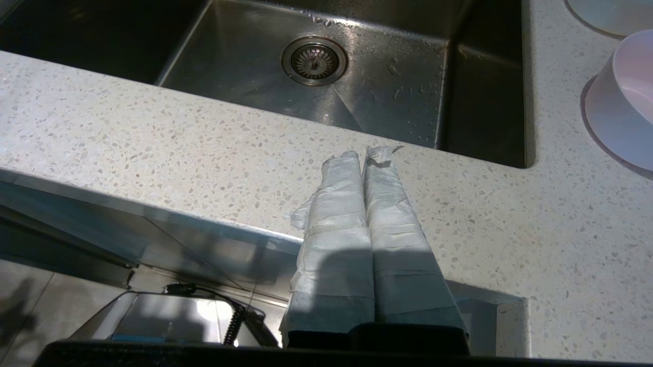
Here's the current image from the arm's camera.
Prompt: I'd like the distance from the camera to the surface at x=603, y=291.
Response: ~219mm

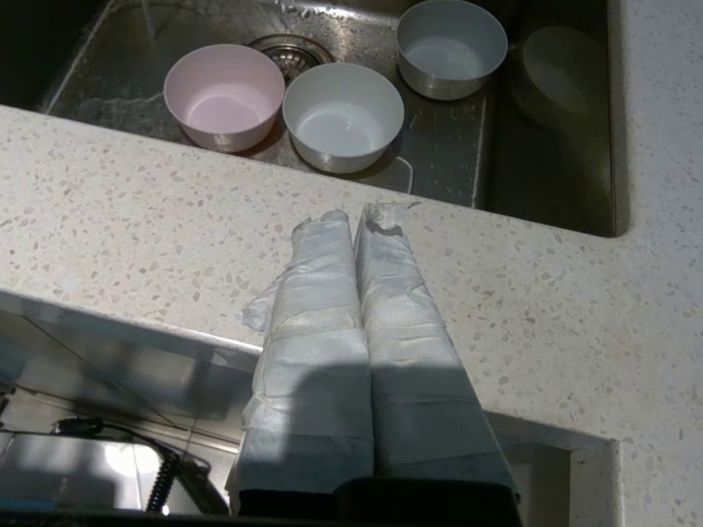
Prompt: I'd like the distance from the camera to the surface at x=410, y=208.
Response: ~265mm

